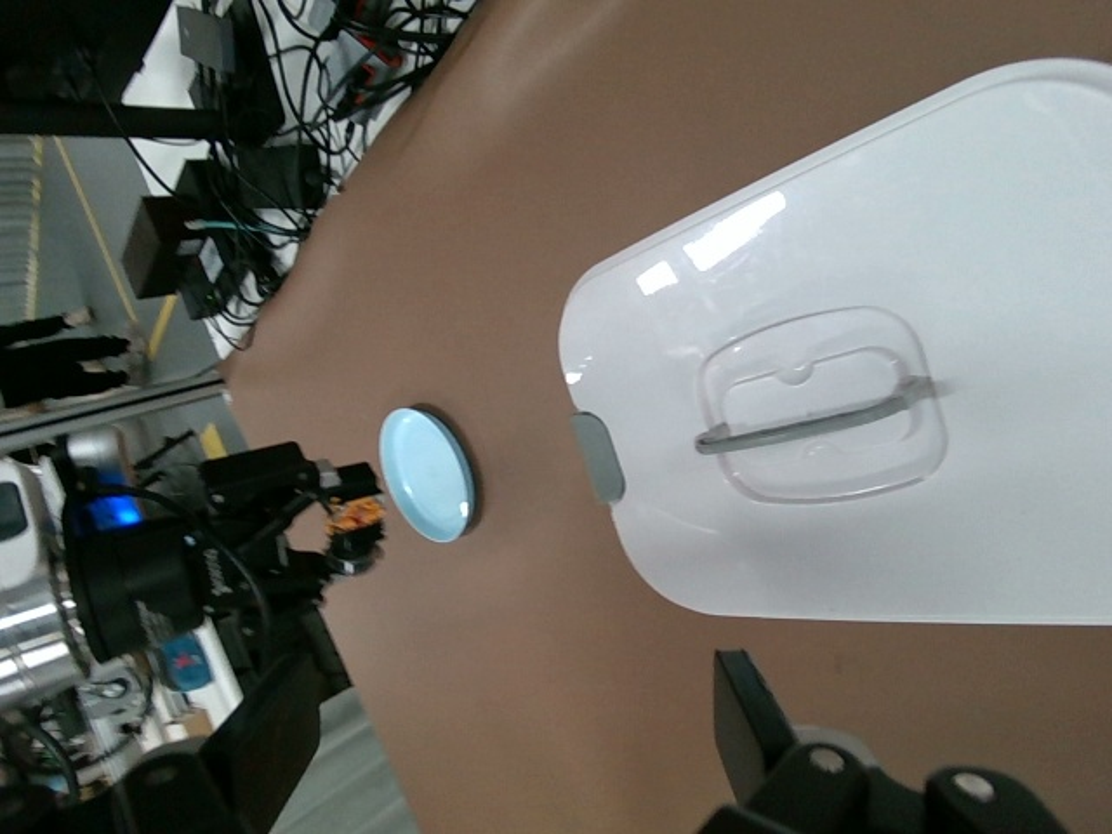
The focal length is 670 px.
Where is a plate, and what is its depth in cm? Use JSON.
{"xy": [426, 469], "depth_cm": 89.5}
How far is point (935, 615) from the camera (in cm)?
34.0
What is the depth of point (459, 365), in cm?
79.0
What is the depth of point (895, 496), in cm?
33.4
